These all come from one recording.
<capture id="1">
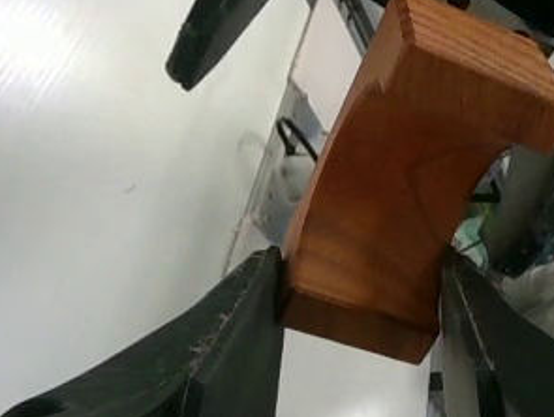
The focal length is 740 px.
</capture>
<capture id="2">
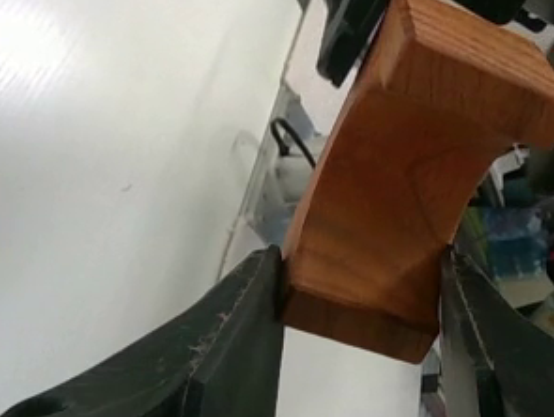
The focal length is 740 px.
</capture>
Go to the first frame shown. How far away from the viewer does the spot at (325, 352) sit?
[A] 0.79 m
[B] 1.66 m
A
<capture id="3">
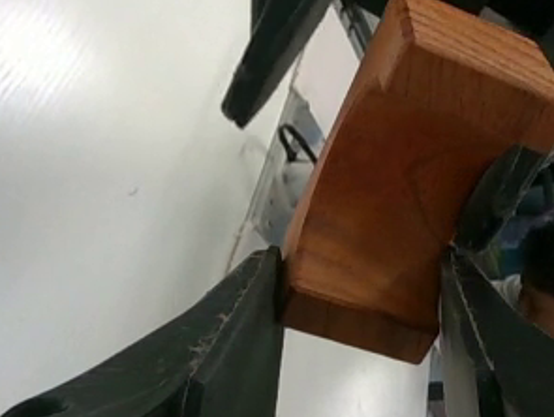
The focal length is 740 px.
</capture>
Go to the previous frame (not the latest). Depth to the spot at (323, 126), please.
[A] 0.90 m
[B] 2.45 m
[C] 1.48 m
A
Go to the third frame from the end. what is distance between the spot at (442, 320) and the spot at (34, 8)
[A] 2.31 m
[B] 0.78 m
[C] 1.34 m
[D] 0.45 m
D
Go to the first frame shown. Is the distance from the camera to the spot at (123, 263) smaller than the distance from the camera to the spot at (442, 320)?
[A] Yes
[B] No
B
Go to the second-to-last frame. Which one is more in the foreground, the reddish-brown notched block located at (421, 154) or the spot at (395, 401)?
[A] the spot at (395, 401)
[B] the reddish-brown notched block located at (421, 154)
B
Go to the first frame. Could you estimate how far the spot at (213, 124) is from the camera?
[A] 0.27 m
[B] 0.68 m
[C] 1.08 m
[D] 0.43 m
B
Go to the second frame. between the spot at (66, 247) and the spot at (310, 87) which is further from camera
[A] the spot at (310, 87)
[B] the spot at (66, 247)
A
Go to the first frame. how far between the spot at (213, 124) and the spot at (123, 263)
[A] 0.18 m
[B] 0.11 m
A
